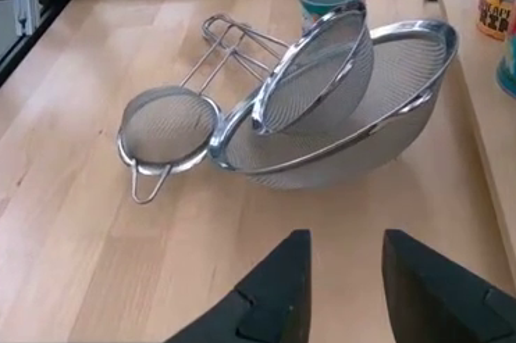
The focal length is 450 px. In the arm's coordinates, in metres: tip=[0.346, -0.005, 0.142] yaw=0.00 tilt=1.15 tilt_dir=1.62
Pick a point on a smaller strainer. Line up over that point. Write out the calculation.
Smaller strainer: pixel (320, 102)
Spot straight below the gripper: below the picture
Gap right in the picture ≈ -0.016 m
Gap up in the picture ≈ 0.176 m
Picture right, in the arm's axes = (cos(yaw), sin(yaw)) = (cos(0.00), sin(0.00)) = (1.000, 0.000)
Picture up, in the arm's axes = (-sin(yaw), cos(yaw)) = (0.000, 1.000)
Move = gap right × picture right + gap up × picture up = -0.016 × (1.000, 0.000) + 0.176 × (0.000, 1.000) = (-0.016, 0.176) m
Target = tip + move = (0.346, -0.005) + (-0.016, 0.176) = (0.330, 0.171) m
Length of the move = √((-0.016)² + 0.176²) = 0.177 m
Lined up before moving (within 0.02 m)? 0.177 ≥ 0.02, so no
